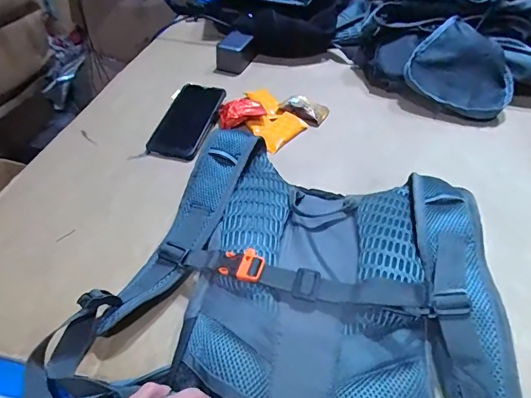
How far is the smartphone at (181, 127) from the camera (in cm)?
64.4
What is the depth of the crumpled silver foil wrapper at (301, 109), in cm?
68.6
